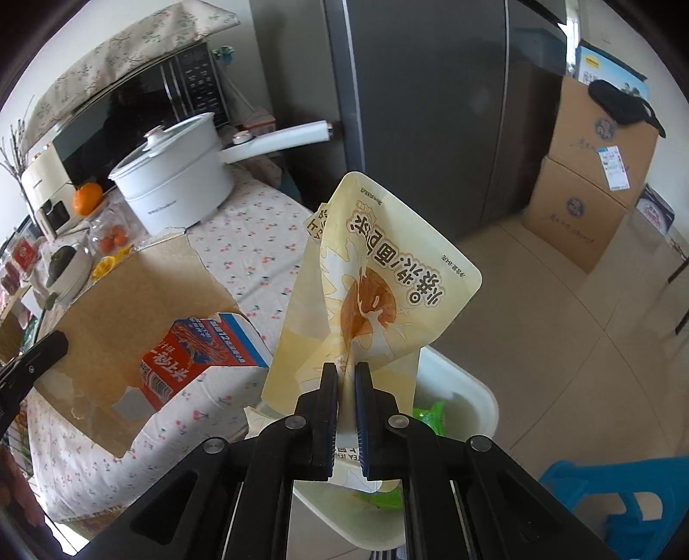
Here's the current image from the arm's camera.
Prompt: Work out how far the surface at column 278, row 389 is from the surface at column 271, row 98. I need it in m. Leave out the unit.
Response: 0.951

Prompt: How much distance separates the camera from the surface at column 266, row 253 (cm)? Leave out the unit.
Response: 35.1

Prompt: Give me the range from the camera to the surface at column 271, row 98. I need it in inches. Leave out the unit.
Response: 26.8

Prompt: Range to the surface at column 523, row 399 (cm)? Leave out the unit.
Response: 47.7

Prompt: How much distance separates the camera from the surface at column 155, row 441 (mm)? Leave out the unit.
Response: 209

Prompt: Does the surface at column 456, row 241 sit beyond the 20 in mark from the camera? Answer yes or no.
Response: Yes

